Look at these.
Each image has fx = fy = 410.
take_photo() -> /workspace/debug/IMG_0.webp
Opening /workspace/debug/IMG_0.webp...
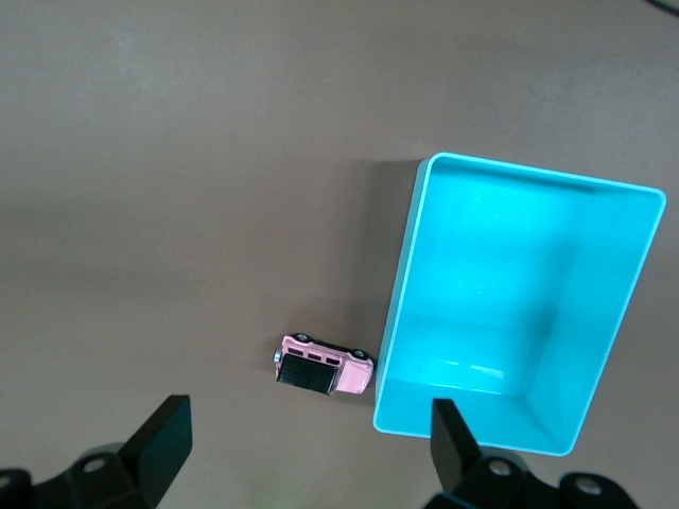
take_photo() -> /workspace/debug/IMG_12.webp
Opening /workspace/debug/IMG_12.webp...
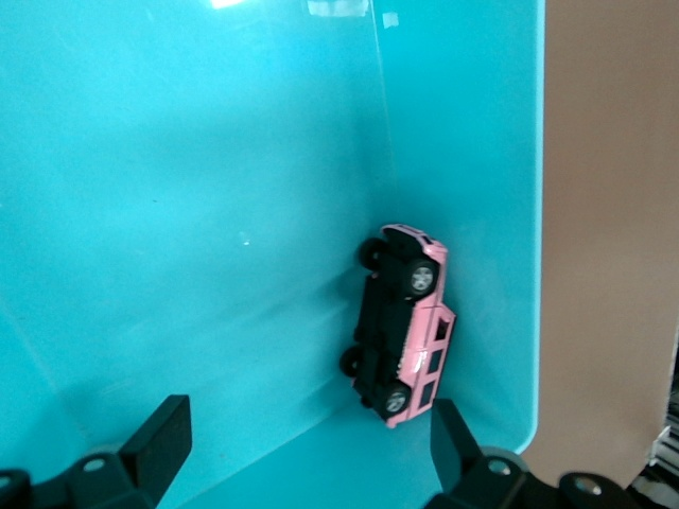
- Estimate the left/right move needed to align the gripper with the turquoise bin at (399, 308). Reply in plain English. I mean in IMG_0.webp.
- About 2.8 in right, I think.
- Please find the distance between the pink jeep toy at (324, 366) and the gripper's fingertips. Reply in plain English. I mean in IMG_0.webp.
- Around 14.4 in, I'd say.
